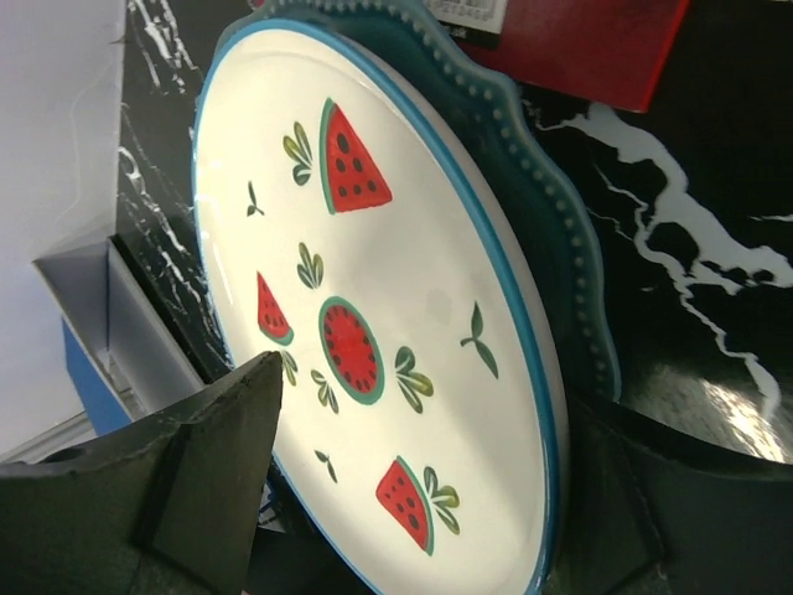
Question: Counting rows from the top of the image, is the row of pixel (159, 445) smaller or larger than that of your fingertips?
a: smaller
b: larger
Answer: b

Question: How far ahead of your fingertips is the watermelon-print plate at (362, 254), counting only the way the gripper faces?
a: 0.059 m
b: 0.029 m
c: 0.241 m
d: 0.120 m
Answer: b

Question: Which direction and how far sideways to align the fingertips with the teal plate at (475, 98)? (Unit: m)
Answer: 0.019 m right

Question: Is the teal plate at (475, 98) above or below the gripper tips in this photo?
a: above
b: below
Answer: a

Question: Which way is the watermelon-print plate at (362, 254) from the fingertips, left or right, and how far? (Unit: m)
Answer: 0.010 m left

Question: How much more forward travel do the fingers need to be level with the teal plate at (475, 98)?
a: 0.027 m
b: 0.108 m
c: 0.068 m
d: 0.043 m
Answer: a

